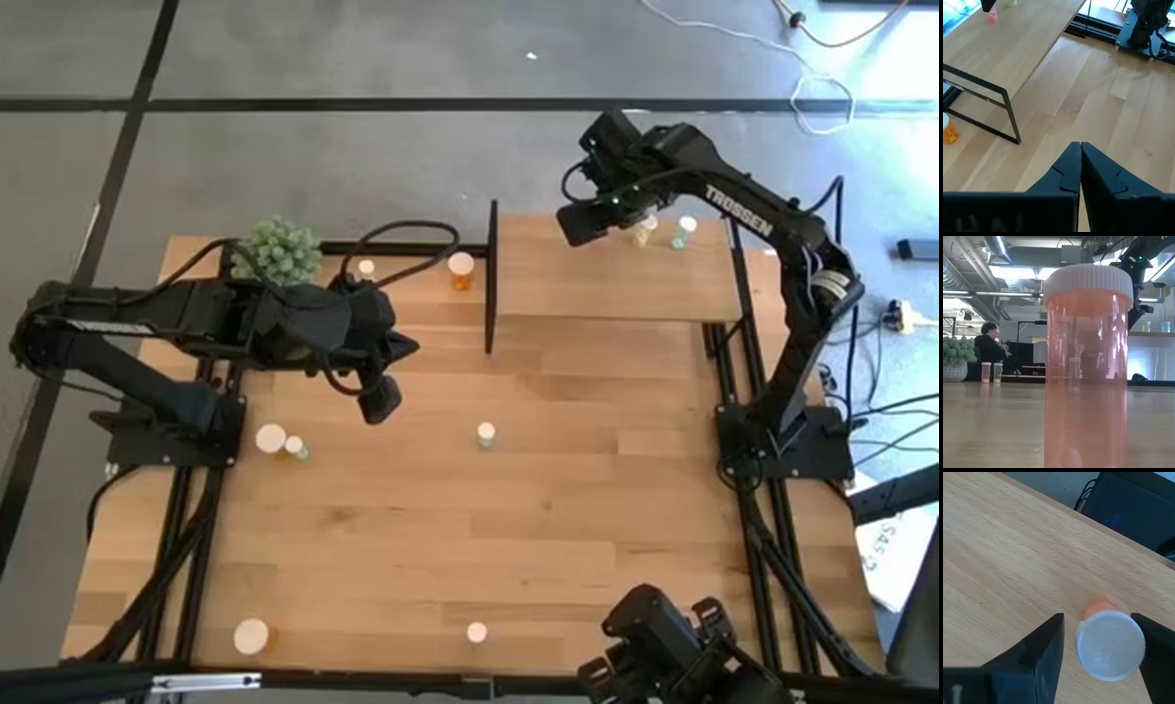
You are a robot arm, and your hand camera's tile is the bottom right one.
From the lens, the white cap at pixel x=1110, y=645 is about 79 mm away.
